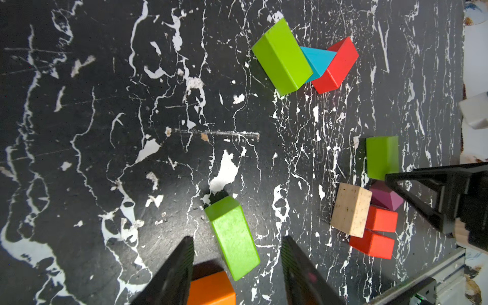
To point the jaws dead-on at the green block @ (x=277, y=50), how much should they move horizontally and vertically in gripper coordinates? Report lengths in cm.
Shift 3.7 centimetres to the right and 9.4 centimetres up.
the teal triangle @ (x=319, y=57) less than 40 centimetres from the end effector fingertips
Yep
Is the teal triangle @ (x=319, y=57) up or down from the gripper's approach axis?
Shift up.
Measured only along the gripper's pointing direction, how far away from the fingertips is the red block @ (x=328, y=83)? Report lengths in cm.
Around 15.0 centimetres forward.
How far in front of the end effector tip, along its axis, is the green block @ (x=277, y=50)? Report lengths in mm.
Roughly 122 millimetres.
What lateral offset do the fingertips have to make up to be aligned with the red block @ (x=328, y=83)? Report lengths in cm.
Should be 10.6 centimetres to the right.
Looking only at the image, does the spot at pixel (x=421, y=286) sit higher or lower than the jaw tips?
The spot at pixel (x=421, y=286) is lower in the image.
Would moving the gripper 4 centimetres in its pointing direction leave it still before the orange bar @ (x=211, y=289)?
Nope
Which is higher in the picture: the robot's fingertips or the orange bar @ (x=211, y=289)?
In the picture, the robot's fingertips appear higher than the orange bar @ (x=211, y=289).
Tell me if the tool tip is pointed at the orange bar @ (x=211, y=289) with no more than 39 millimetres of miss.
Nope
